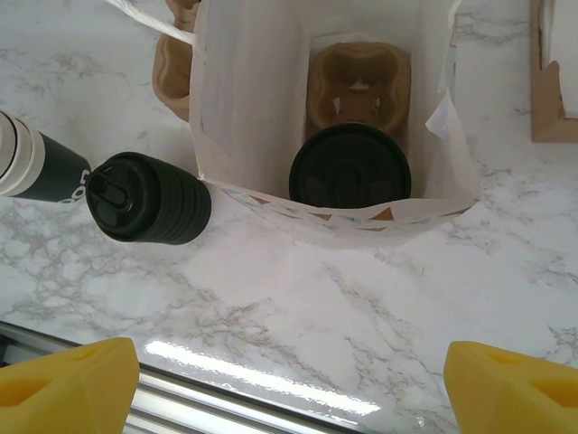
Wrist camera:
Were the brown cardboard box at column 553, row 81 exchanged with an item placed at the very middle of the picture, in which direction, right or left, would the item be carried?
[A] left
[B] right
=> [B] right
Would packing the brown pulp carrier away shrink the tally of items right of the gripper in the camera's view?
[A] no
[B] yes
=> [B] yes
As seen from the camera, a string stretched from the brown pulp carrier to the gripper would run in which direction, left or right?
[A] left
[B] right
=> [A] left
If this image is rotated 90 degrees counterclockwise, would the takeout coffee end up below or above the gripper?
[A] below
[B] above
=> [B] above
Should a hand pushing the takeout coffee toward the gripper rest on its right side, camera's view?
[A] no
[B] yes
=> [B] yes
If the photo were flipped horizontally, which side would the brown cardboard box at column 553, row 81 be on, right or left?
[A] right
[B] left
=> [B] left
